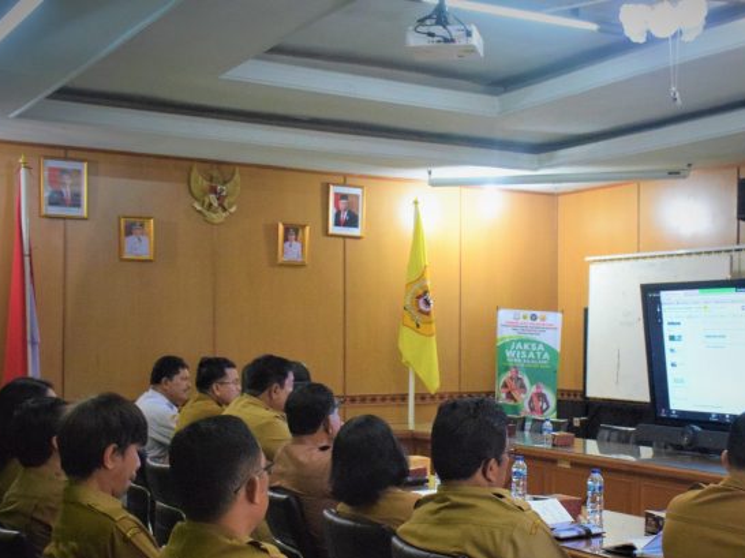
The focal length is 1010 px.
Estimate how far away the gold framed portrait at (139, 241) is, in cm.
744.9
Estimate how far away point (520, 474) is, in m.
4.395
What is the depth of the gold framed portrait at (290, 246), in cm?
808.6
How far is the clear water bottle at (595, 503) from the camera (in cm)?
375.2
